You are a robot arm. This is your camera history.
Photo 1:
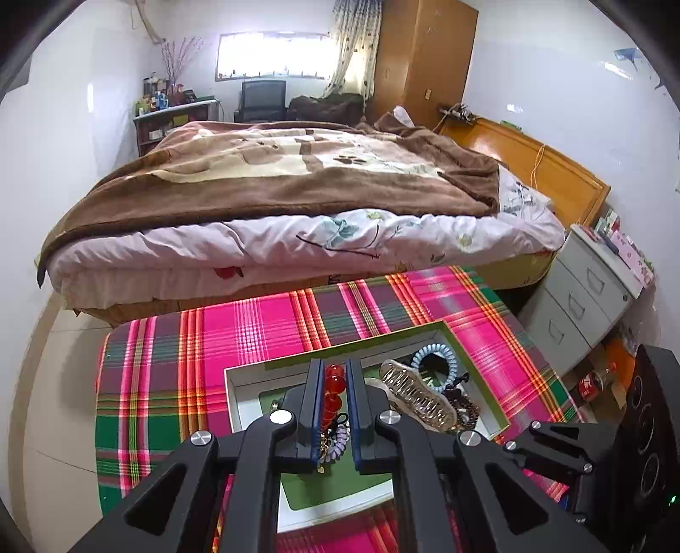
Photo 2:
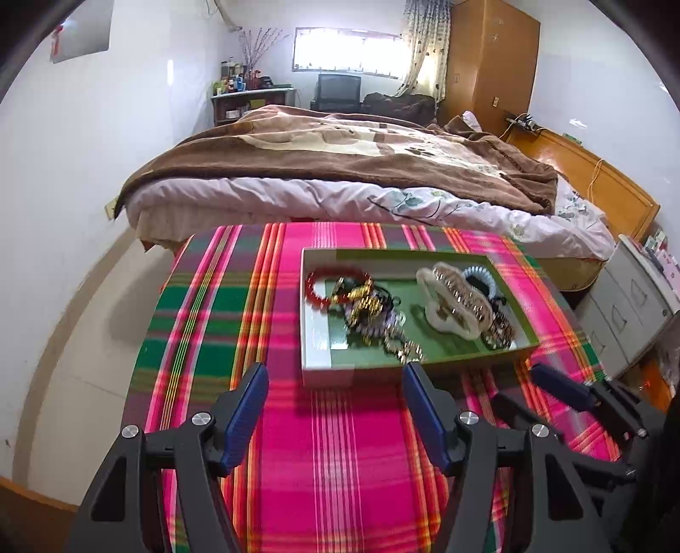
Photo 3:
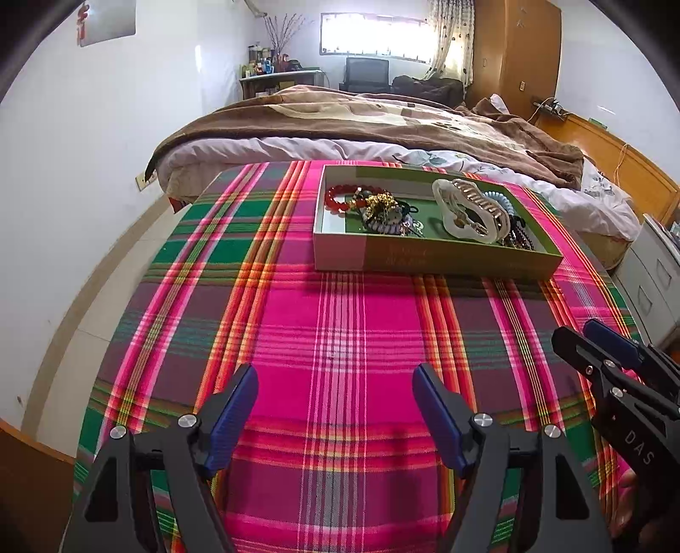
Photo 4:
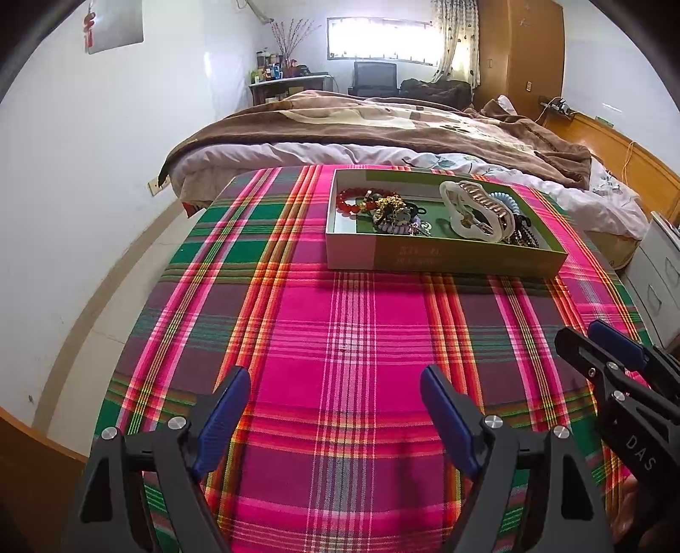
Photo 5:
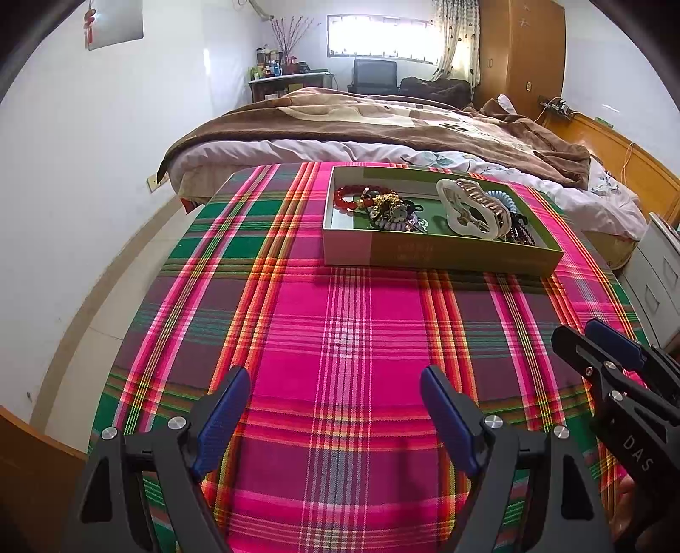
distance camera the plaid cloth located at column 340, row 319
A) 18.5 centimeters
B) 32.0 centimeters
A) 18.5 centimeters
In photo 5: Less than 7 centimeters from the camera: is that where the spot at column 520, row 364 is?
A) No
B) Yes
A) No
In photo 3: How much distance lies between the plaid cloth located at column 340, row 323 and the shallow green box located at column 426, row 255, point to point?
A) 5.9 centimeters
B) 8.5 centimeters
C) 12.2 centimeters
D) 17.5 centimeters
B) 8.5 centimeters
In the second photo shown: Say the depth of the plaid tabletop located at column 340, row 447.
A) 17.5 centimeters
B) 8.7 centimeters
A) 17.5 centimeters
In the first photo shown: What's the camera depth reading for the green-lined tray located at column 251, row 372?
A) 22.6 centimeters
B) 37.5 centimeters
A) 22.6 centimeters
